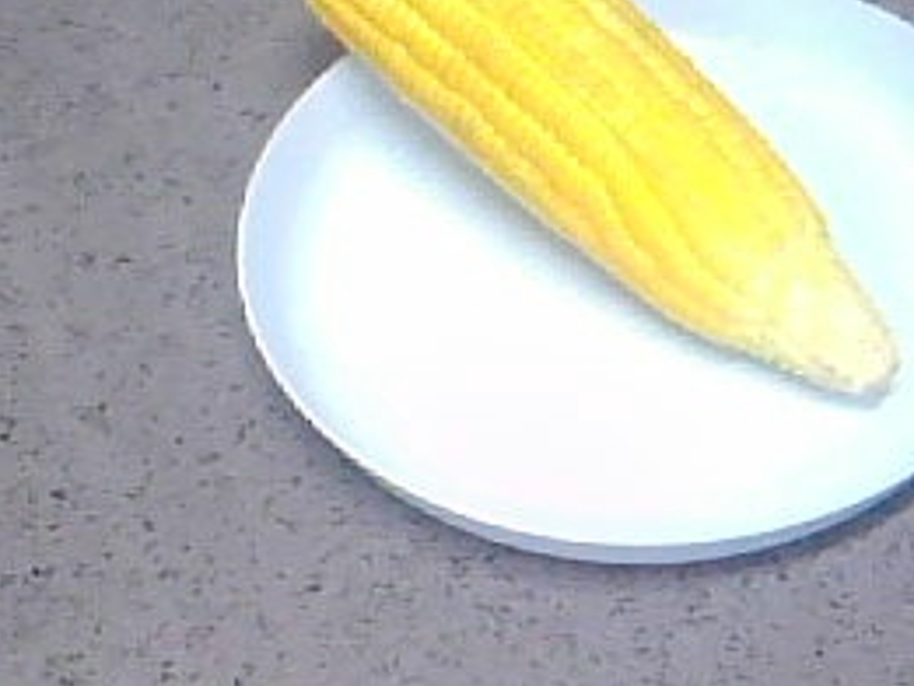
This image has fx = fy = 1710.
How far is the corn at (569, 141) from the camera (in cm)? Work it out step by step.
Real size ≈ 4.6 cm
Edge pixels: (519, 197), (663, 39)
Size in the image = √((663 - 519)² + (197 - 39)²) = 214 px
Depth = focal length · real size / size in the image = 1710 · 4.6 / 214 = 36.8 cm
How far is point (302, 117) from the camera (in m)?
0.412
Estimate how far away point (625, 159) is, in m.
0.367
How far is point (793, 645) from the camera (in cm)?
34.4
